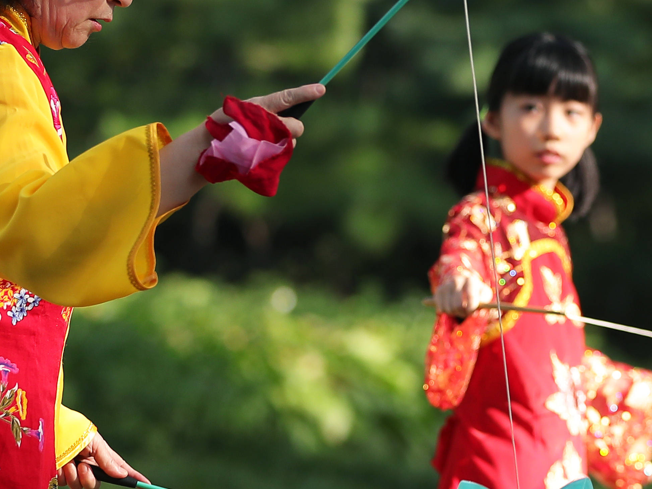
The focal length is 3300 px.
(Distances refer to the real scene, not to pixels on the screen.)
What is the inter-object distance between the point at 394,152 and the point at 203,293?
1099cm

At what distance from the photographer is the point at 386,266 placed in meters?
45.0

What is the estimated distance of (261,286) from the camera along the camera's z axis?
36008mm

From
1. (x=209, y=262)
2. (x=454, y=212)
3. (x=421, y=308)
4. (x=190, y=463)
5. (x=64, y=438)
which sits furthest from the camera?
(x=209, y=262)

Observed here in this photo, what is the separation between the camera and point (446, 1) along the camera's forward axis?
140ft

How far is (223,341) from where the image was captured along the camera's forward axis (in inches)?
1092

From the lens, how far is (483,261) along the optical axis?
6290 millimetres

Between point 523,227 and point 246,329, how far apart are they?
2151cm

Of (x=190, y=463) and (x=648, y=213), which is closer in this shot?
(x=190, y=463)

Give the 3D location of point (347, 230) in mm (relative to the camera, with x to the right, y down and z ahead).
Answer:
(261, -172, 40358)

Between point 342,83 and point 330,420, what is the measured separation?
55.5 ft

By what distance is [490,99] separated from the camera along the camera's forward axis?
688 cm

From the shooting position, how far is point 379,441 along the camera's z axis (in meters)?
27.3

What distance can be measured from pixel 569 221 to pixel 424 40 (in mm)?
33253

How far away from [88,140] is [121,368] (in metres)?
5.35

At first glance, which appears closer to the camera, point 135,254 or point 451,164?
point 135,254

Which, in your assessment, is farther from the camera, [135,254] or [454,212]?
[454,212]

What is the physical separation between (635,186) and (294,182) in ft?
21.4

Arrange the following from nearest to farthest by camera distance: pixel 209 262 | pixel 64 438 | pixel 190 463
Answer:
pixel 64 438 → pixel 190 463 → pixel 209 262

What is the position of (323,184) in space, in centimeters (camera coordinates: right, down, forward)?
(-3, -72, 3956)

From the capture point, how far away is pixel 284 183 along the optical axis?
4036 centimetres

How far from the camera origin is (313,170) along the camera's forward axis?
131ft

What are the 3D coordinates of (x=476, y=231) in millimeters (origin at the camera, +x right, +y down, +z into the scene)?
(288, -25, 6346)
